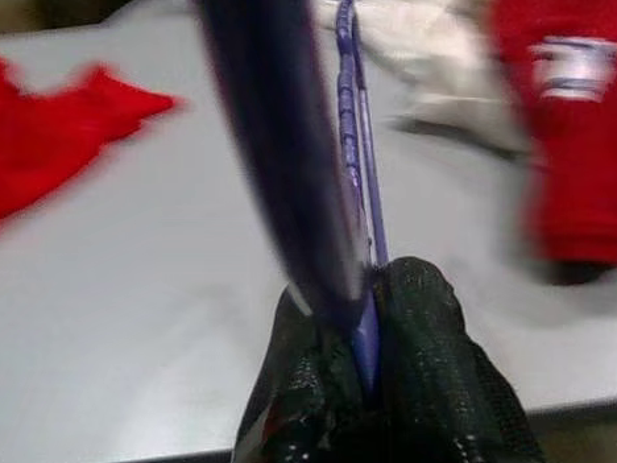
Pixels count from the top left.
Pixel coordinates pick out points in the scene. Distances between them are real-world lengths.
[request] I want to know how far the point at x=183, y=304 is from the point at x=596, y=377. Reply in plain English.
[reply] A straight line from the point at x=183, y=304 to the point at x=596, y=377 would be 18.1 cm long.
[request] distance camera the point at x=596, y=377
Reply in plain English.
[reply] The range from the camera to the point at x=596, y=377 is 19.6 cm.
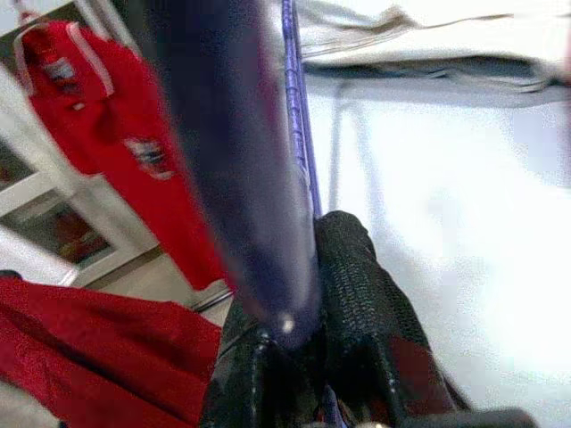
[request] I want to know how far the point at x=446, y=256 is from the point at x=503, y=213. Reply in plain English.
[reply] A straight line from the point at x=446, y=256 to the point at x=503, y=213 would be 3.9 cm long.
[request] distance camera the point at x=459, y=203
Reply in plain English.
[reply] The range from the camera to the point at x=459, y=203 is 19.6 cm.
